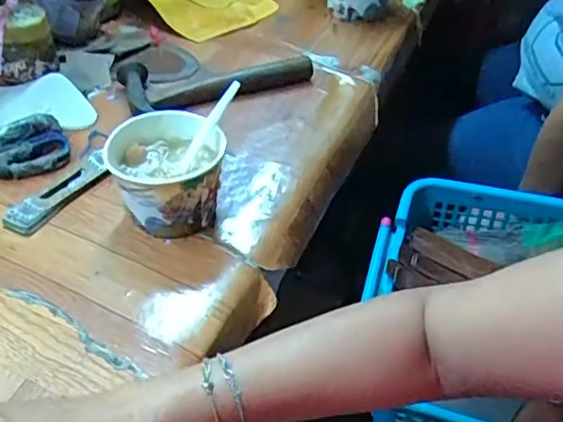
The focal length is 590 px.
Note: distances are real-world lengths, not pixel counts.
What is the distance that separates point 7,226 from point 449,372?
15.32 inches

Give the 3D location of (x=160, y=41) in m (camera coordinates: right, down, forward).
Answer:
(-0.159, -0.225, 0.767)

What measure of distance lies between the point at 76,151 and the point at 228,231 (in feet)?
0.671

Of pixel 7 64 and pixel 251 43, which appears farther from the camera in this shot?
pixel 251 43

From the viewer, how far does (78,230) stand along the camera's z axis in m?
0.524

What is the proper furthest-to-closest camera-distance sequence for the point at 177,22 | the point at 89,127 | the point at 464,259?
the point at 177,22, the point at 464,259, the point at 89,127

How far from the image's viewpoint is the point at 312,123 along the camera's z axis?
0.634 m

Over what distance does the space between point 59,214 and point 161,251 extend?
11.2 cm

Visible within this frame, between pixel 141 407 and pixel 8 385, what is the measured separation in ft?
0.435

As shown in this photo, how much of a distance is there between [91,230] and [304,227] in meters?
0.194

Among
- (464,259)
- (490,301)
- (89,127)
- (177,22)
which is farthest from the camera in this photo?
(177,22)

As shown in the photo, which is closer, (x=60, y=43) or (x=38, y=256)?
(x=38, y=256)

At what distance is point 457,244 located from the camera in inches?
28.22

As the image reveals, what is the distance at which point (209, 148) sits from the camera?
0.525 m

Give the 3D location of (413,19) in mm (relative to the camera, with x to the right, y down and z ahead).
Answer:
(179, -262, 817)

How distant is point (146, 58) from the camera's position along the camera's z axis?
0.729m

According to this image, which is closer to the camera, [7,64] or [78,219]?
[78,219]

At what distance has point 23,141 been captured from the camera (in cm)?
59.4

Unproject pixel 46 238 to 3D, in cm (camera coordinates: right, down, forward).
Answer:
(-20.8, 2.4, 51.3)

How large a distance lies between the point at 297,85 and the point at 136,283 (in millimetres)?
316

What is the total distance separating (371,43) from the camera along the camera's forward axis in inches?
30.24

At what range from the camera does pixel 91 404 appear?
34.1 centimetres

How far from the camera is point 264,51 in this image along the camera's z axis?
0.752 m
